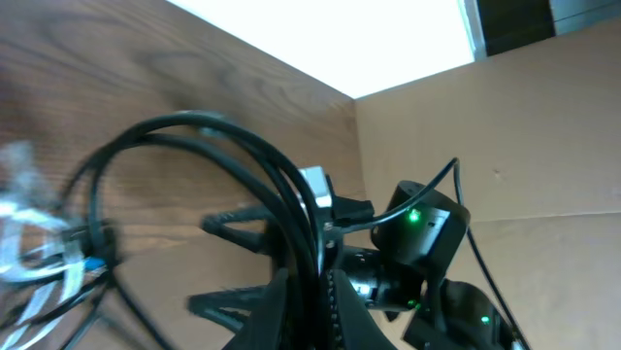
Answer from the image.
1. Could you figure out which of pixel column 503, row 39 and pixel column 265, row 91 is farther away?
Pixel column 503, row 39
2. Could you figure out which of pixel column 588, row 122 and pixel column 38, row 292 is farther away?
Pixel column 588, row 122
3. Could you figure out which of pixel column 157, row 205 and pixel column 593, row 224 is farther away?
Pixel column 593, row 224
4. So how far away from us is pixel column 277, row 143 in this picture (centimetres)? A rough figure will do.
64 centimetres
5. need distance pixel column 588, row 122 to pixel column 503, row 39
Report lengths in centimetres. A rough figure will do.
28 centimetres
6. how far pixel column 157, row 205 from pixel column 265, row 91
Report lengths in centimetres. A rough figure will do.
32 centimetres
